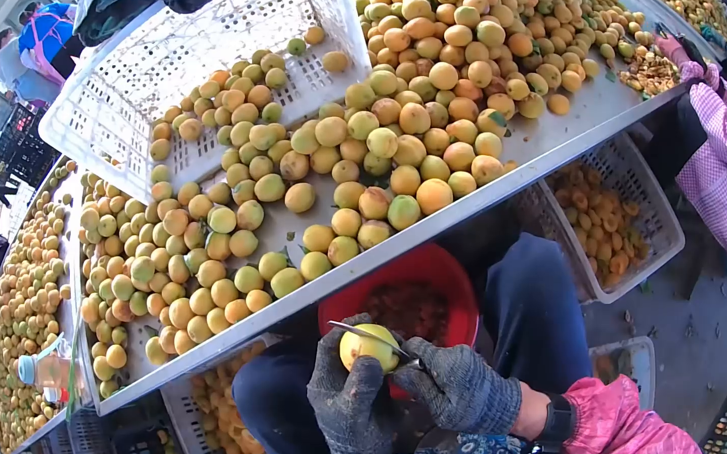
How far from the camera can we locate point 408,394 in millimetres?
225

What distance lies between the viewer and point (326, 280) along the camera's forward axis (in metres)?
0.391

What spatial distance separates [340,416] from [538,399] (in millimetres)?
188

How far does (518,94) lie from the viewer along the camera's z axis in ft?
1.476

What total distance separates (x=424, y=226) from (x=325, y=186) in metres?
0.203

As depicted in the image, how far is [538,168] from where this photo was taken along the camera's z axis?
1.299 ft

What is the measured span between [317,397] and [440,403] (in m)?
0.106

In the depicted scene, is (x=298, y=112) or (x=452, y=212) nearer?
(x=452, y=212)

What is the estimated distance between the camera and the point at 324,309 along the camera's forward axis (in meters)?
0.586

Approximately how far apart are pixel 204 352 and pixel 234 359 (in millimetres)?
279

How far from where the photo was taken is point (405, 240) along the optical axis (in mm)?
393

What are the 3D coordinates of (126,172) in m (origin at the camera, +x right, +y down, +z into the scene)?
(-0.472, -0.128, 0.489)

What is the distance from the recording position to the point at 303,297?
39.0 centimetres

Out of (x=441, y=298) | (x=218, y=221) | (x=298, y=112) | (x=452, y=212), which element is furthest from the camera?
(x=441, y=298)

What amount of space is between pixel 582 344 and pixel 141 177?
2.707 ft

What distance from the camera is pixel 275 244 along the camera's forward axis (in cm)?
50.4

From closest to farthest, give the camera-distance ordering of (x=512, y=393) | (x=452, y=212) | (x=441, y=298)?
(x=512, y=393), (x=452, y=212), (x=441, y=298)

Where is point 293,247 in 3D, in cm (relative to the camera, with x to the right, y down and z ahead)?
(-11.0, 3.1, 48.5)

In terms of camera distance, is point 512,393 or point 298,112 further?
point 298,112

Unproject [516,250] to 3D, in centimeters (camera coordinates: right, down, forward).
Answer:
(19.3, 2.5, 36.0)

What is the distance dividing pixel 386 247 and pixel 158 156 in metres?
0.569

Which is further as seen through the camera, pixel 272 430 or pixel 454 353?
pixel 272 430

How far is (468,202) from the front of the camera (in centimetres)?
39.7
